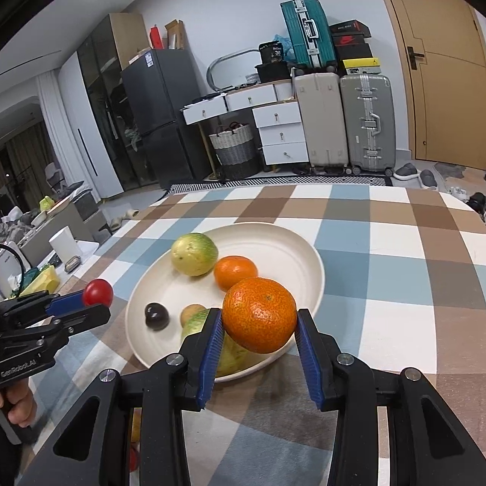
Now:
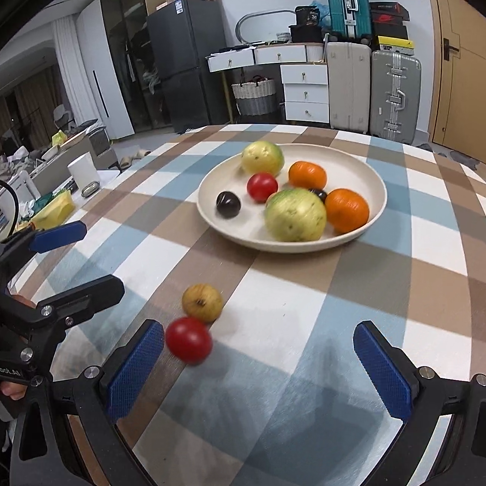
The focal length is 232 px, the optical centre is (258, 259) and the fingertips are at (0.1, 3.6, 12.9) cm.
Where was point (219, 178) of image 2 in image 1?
[155, 278]
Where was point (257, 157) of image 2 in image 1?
[181, 257]
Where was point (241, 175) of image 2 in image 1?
[176, 273]
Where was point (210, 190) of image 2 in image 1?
[143, 297]
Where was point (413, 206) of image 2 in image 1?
[370, 282]
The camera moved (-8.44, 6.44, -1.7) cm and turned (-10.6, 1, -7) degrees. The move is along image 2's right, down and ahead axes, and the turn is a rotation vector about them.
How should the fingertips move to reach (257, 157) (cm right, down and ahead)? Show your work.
Match in image 1: (181, 257)
Lens distortion: small
Corrected for the turn = (181, 257) rotated by (10.6, -1, 7) degrees = (178, 203)
Parallax in x = 178 - 257 = -79 px
Pixels from centre = 178 - 258 = -80 px
Depth = (focal length × move right - pixels from centre × move ahead) / parallax = (232 × (-8.44) - (-80) × (-1.7)) / (-79) = (-1958.08 - 136) / (-79) = -2094.08 / (-79) = 26.5 cm
Right of the camera ≈ -0.2 cm
Down from the camera ≈ -12.6 cm
From the fingertips = (right, down, depth) - fingertips = (-0.2, -12.6, 26.5) - (0.1, 3.6, 12.9) = (-0.3, -16.2, 13.6) cm
Between the fingers? no
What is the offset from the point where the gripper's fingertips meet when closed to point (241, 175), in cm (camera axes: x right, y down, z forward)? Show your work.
Match in image 1: (176, 273)
Lens distortion: small
Corrected for the turn = (176, 273) rotated by (10.6, -1, 7) degrees = (172, 219)
Parallax in x = 172 - 241 = -69 px
Pixels from centre = 172 - 258 = -86 px
Depth = (focal length × move right - pixels from centre × move ahead) / parallax = (232 × (-8.44) - (-86) × (-1.7)) / (-69) = (-1958.08 - 146.2) / (-69) = -2104.28 / (-69) = 30.5 cm
Right of the camera ≈ -2.5 cm
Down from the camera ≈ -11.6 cm
From the fingertips = (right, down, depth) - fingertips = (-2.5, -11.6, 30.5) - (0.1, 3.6, 12.9) = (-2.6, -15.2, 17.6) cm
Between the fingers? no
